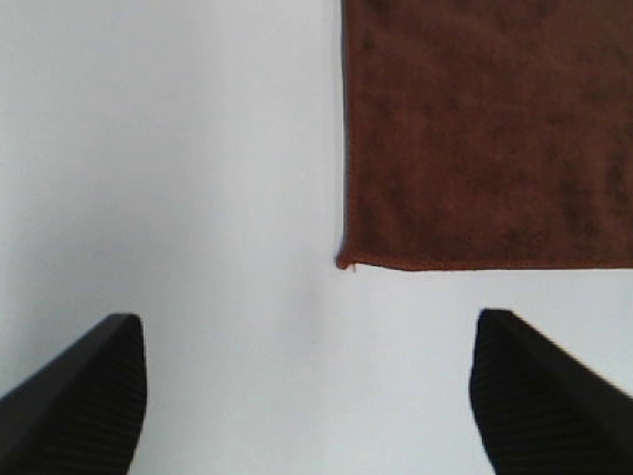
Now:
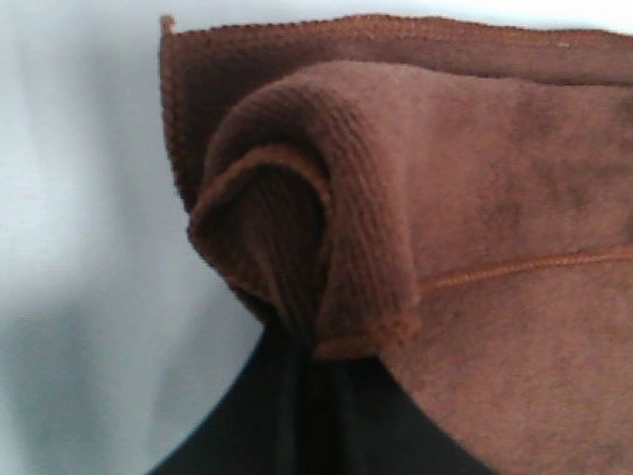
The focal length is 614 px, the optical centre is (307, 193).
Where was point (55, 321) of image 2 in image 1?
out of view
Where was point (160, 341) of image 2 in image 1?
out of view
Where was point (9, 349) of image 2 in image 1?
out of view
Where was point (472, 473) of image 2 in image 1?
on the gripper
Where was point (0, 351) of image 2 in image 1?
out of view
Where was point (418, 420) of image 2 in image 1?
on the gripper
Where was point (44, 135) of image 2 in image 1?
out of view
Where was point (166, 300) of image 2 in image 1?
out of view
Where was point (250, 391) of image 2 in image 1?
on the gripper
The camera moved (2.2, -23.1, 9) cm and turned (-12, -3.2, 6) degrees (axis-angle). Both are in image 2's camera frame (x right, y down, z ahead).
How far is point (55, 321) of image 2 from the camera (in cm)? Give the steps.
In image 1: out of view, so can't triangulate
Depth by eye ≈ 15.8 cm
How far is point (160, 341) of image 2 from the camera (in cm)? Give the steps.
In image 1: out of view, so can't triangulate
Depth by eye ≈ 16.6 cm
